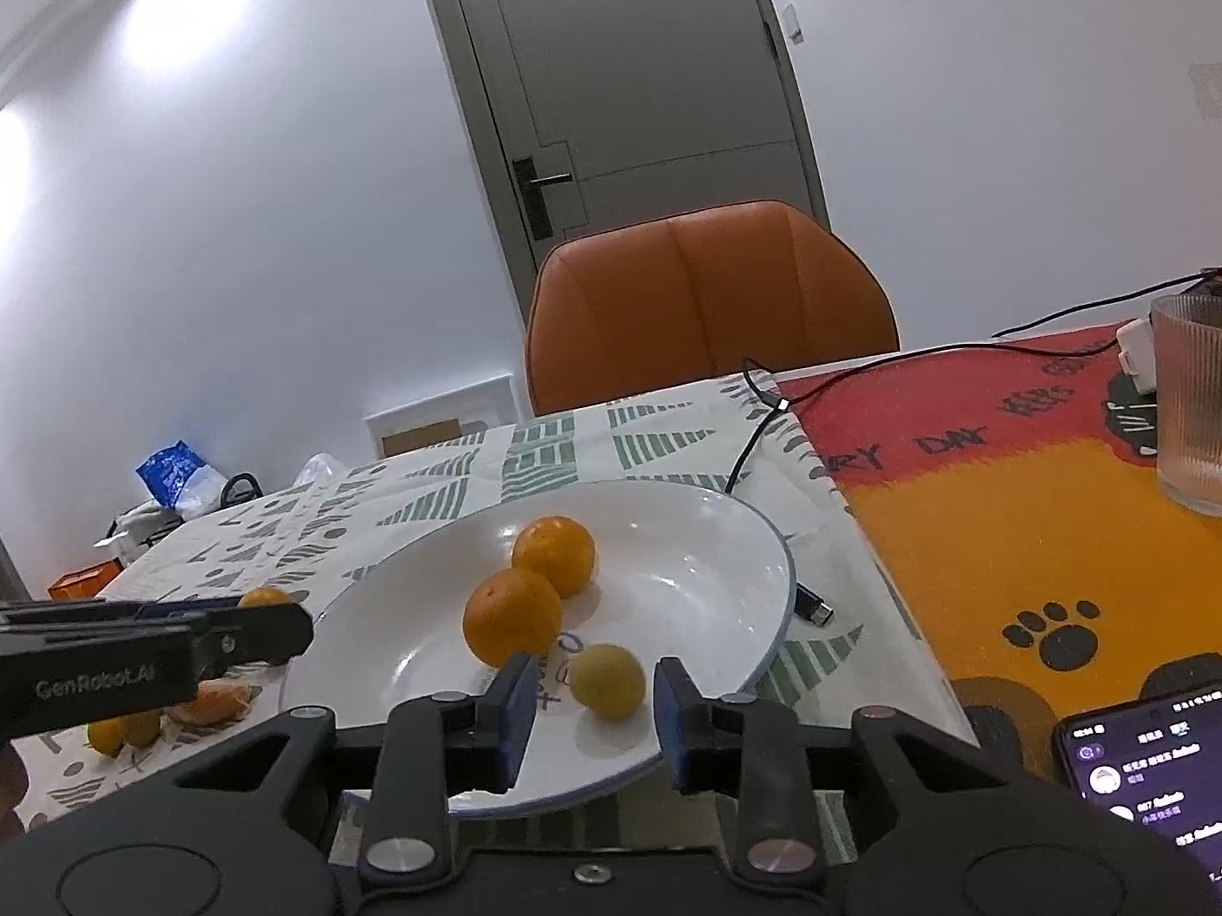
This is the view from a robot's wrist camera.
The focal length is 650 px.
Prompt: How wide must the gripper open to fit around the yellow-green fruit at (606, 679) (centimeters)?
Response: 2.8 cm.

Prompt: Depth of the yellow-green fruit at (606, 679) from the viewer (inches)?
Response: 8.6 in.

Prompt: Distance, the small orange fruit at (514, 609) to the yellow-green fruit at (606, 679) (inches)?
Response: 2.1 in.

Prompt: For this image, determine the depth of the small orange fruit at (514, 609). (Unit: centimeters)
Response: 25.1 cm.

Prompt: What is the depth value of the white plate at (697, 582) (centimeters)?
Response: 27.2 cm.

